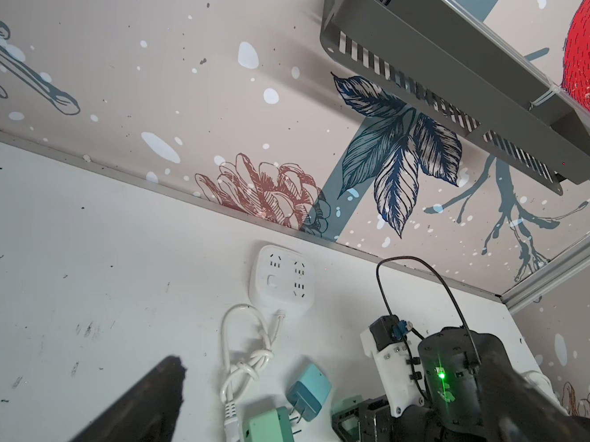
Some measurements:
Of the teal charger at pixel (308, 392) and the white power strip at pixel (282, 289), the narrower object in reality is the teal charger.
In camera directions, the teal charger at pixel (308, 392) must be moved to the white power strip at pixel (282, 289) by 45mm left, 97mm up and 77mm forward.
